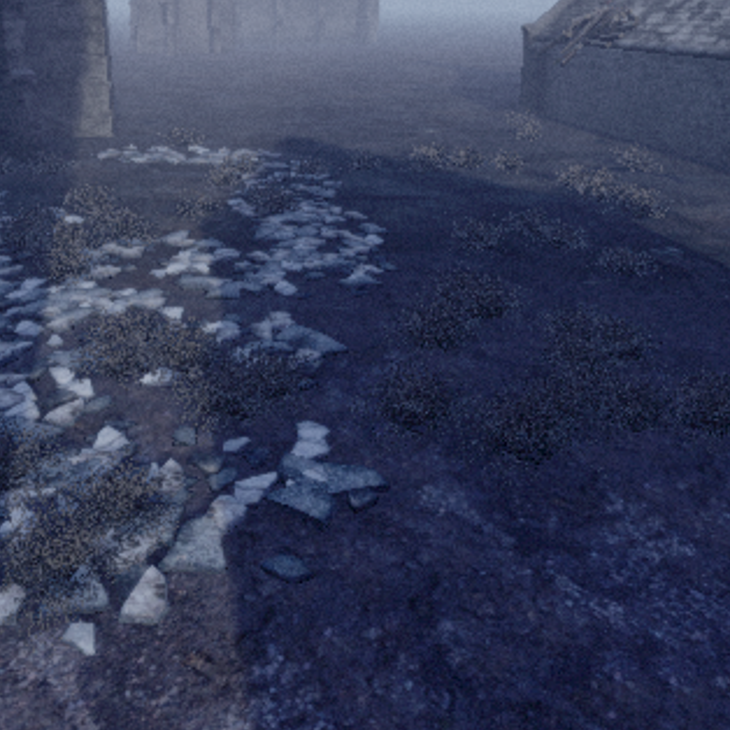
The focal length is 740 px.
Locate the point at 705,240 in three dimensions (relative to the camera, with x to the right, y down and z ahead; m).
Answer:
(6.21, -2.38, 13.87)

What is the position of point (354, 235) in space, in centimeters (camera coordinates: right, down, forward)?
(-22, -241, 1334)

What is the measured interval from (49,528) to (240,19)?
75.5m

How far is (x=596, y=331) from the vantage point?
359 inches

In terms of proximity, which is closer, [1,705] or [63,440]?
[1,705]

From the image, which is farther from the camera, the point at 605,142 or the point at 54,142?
the point at 605,142

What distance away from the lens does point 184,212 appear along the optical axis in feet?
46.8

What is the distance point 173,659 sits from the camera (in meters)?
5.15

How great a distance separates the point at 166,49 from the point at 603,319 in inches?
2308

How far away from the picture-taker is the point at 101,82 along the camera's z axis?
71.6ft

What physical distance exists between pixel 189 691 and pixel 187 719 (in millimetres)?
192

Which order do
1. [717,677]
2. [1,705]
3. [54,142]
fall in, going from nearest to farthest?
[1,705] → [717,677] → [54,142]

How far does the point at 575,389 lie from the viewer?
7.85 metres

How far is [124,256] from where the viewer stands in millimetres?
12161

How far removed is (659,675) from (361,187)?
1348 cm

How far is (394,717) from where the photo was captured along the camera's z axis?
16.0 ft

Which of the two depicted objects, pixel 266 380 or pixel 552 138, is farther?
pixel 552 138

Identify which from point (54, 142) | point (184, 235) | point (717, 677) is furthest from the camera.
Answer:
point (54, 142)

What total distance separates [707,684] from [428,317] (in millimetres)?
5058

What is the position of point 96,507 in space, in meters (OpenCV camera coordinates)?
(-2.20, 1.12, 6.15)

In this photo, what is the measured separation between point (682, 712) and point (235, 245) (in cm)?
995

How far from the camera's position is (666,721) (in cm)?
496

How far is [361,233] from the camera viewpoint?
13.6 metres
